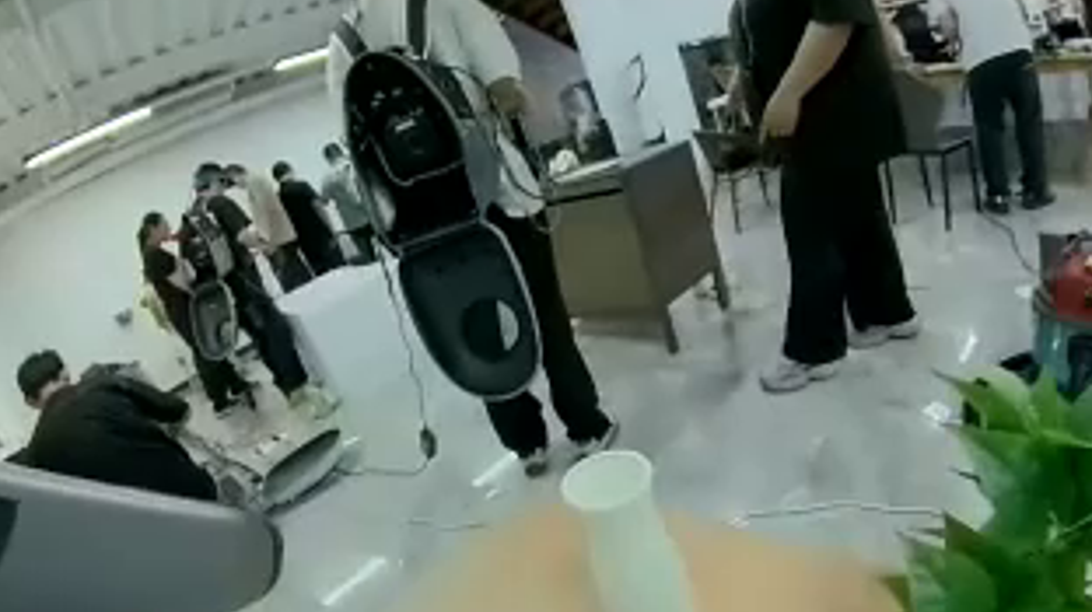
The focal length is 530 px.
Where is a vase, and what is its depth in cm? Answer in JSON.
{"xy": [628, 557], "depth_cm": 44.8}
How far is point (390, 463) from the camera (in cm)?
221.9
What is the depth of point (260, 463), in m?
2.650
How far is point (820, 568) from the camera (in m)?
0.545
